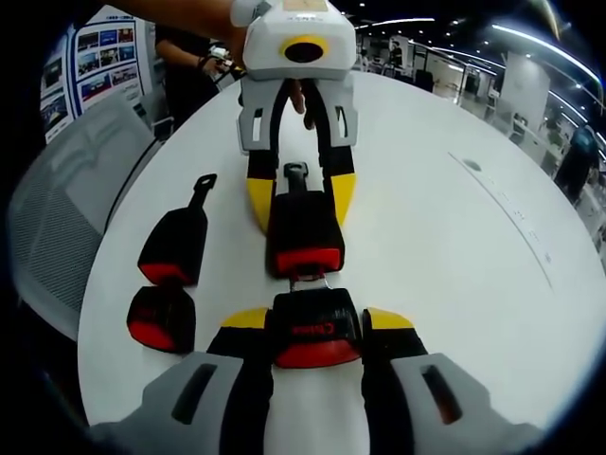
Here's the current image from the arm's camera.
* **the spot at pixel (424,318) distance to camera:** 12 centimeters
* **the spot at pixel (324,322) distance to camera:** 10 centimeters
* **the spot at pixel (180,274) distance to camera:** 12 centimeters
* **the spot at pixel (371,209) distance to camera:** 20 centimeters
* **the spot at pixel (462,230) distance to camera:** 17 centimeters
